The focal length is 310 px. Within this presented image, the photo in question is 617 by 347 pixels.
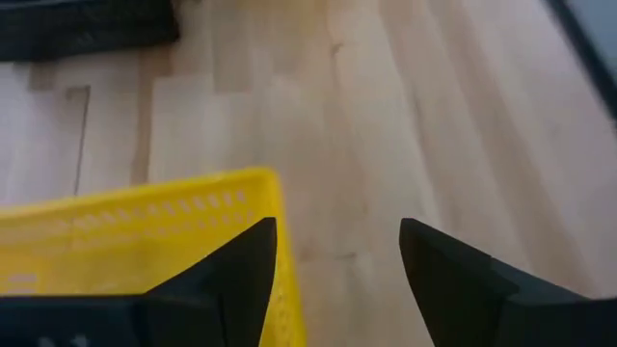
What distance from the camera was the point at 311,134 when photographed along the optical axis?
0.613 ft

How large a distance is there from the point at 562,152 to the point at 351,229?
0.141 metres

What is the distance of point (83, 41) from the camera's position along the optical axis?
0.627 feet

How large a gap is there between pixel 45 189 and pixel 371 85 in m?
0.198

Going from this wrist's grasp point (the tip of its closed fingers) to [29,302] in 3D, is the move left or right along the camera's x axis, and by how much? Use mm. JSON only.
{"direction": "left", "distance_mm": 42}

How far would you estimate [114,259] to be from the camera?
0.161 meters

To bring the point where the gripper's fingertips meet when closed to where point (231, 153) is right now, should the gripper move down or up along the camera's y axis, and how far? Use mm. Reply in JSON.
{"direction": "up", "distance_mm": 32}

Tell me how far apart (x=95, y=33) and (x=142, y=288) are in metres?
0.155

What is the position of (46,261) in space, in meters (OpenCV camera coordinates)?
(-0.136, 0.044, 0.159)

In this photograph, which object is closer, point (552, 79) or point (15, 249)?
point (15, 249)

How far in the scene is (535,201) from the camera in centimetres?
18.0

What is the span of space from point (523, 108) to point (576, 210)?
0.224 ft

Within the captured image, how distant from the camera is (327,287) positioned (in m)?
0.163

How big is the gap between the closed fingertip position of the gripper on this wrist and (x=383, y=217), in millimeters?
72

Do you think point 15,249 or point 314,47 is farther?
point 314,47

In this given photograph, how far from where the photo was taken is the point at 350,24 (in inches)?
8.27

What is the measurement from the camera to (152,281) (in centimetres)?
15.9

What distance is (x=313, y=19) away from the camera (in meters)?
0.210

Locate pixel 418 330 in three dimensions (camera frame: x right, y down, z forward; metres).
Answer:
(0.055, 0.079, 0.159)

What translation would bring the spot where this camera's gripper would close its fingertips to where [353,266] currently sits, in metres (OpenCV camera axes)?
(0.012, 0.029, 0.057)

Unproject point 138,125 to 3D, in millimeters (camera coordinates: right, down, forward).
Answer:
(-103, -30, 184)

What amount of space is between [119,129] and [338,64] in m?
0.140

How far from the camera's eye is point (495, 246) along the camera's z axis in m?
0.172

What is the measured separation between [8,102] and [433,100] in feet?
0.846
